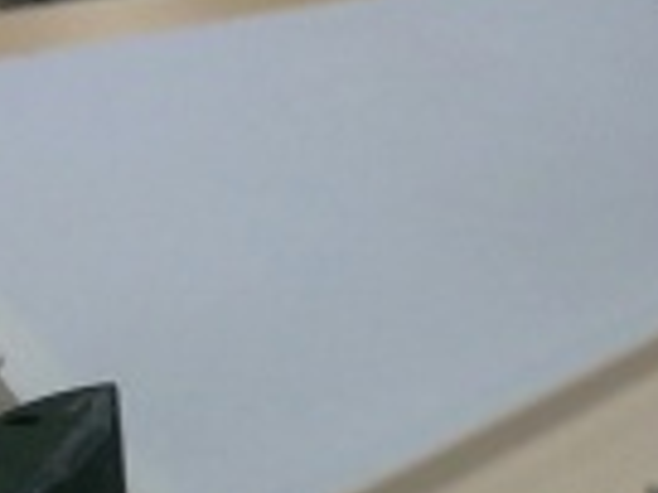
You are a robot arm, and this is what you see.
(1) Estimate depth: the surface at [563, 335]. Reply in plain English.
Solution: The surface at [563, 335] sits 35.9cm from the camera.
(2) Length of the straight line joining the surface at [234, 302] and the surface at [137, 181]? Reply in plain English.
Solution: The distance of the surface at [234, 302] from the surface at [137, 181] is about 8.5cm.
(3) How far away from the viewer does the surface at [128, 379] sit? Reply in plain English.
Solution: The distance between the camera and the surface at [128, 379] comes out to 32.0cm.
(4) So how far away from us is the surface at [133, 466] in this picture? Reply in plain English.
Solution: The estimated depth of the surface at [133, 466] from the camera is 28.9cm.
